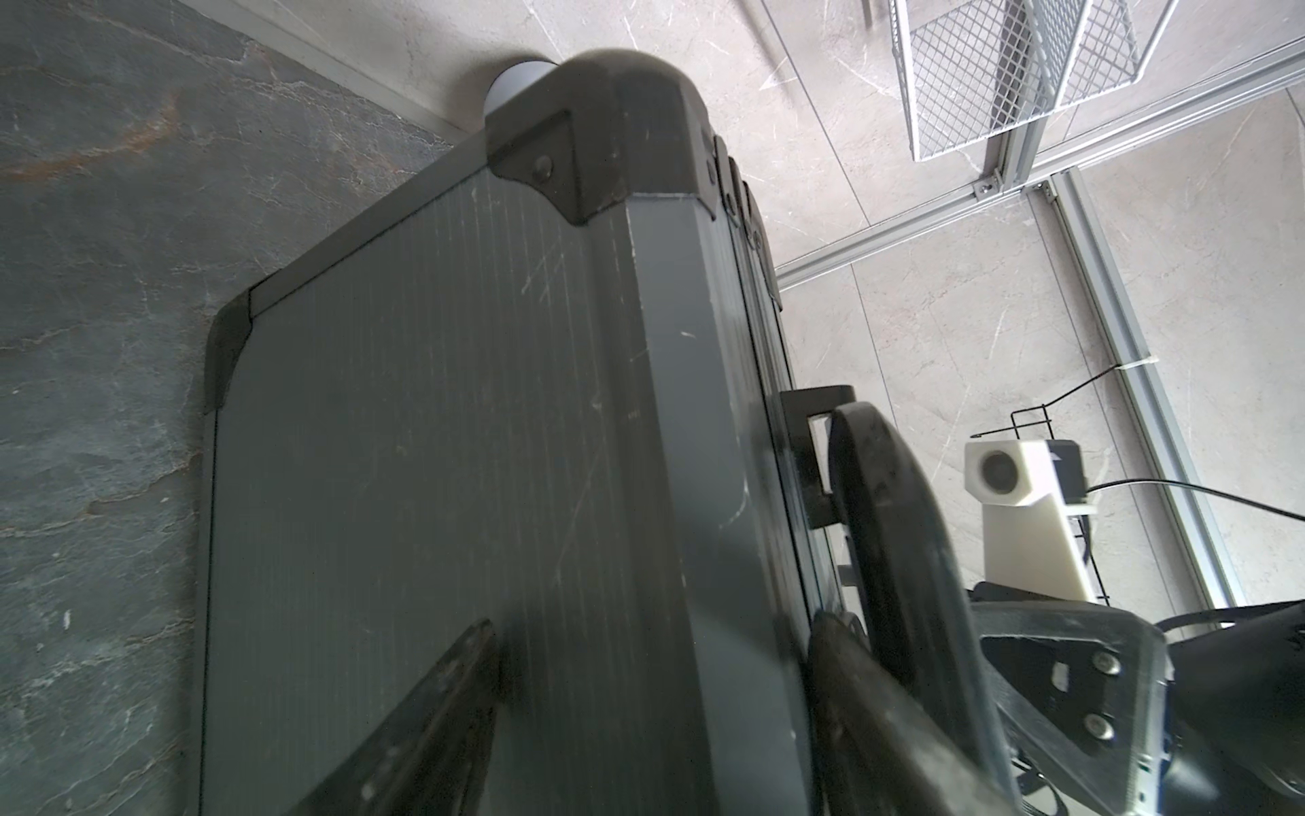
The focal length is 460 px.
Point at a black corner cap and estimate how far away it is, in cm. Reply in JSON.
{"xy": [605, 134], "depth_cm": 9.3}
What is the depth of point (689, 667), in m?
0.071
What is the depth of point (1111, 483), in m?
0.598
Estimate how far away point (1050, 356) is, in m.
0.632
